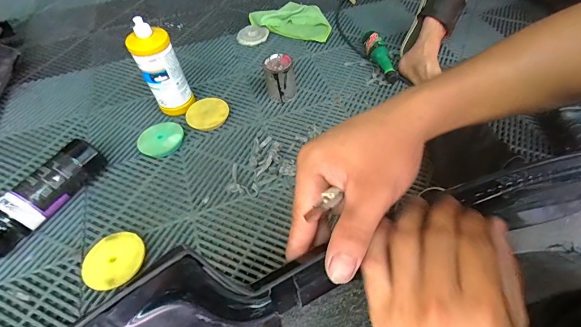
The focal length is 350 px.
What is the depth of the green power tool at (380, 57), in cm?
96.6
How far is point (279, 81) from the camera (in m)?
0.84
